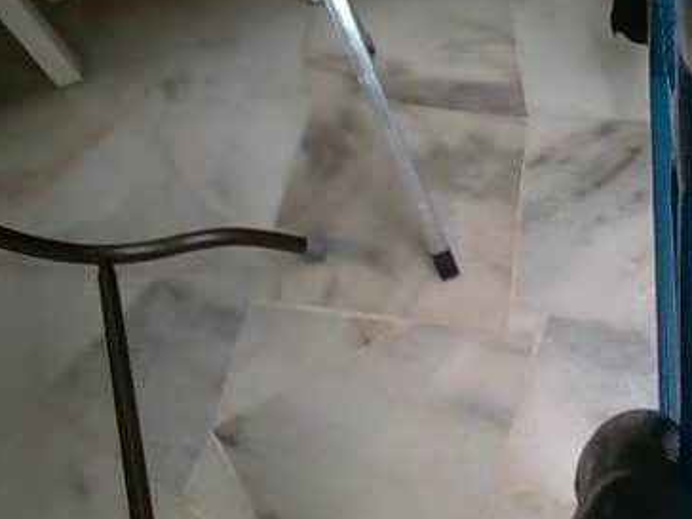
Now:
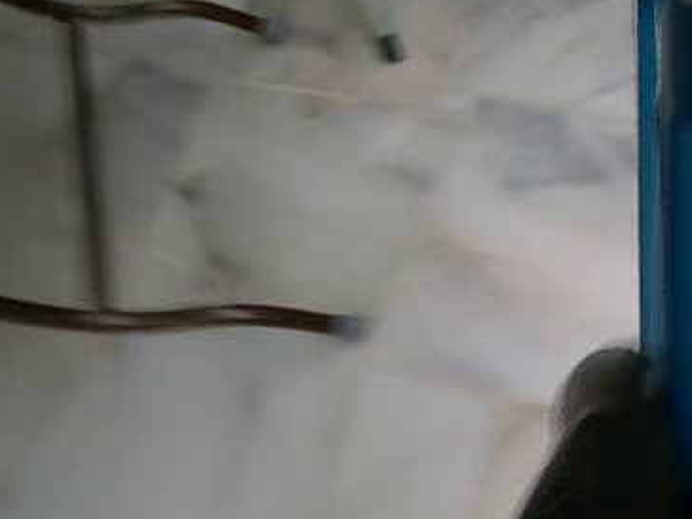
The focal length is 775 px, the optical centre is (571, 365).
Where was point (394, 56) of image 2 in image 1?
[449, 271]
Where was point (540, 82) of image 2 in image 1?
[615, 296]
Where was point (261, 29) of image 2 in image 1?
[301, 248]
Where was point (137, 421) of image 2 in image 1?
out of view
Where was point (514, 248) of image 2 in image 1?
hidden
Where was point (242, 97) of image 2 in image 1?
[284, 324]
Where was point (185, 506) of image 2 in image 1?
out of view
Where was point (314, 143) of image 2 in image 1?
[370, 376]
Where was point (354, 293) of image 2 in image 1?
out of view
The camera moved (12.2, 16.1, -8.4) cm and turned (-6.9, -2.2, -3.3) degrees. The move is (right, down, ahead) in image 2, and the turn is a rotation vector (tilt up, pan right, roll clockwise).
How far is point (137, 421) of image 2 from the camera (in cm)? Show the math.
Same point in image 1: out of view, so can't triangulate
Depth ≈ 80.4 cm
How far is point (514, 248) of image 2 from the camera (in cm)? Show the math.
Same point in image 1: hidden, so can't triangulate
Depth ≈ 82.0 cm
